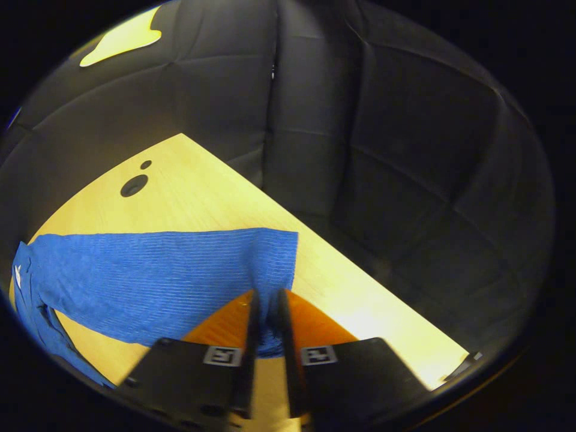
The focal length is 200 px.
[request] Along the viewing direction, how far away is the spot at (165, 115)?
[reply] Approximately 0.31 m.
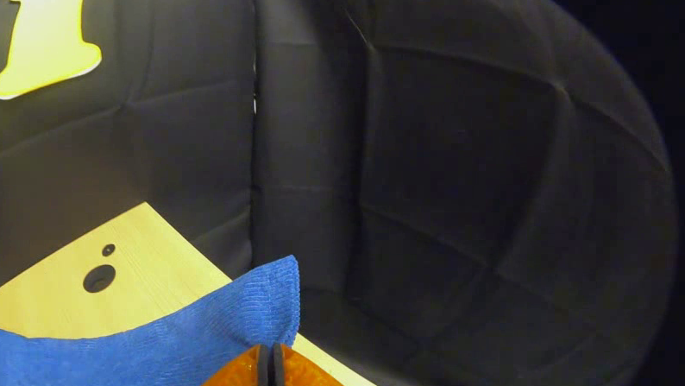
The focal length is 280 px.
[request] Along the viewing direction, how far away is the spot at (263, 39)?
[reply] Approximately 0.51 m.
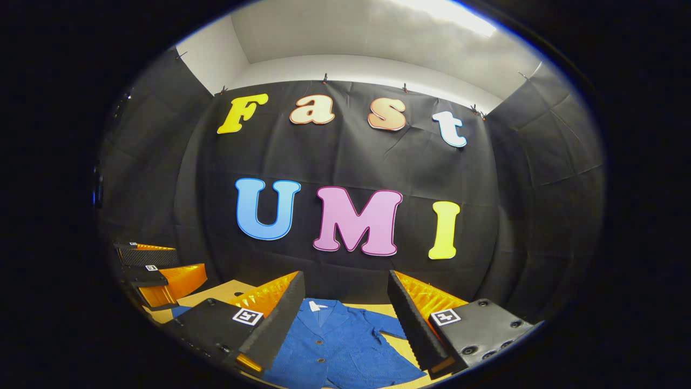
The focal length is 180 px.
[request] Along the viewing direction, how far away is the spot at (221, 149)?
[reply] Approximately 0.70 m.
